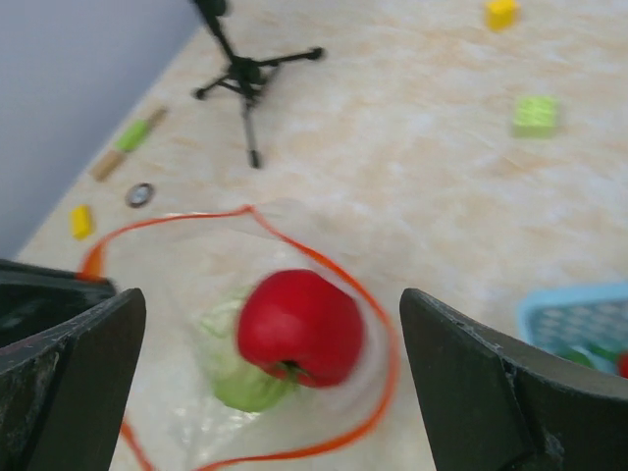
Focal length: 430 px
How far off is pixel (28, 284) from whoever took this picture?
roughly 20.1 centimeters
Has pixel (452, 50) got more than 20 centimeters of space between it and the camera? Return a boolean.
true
How far off is pixel (590, 176) from whoever took this picture?
roughly 38.9 centimeters
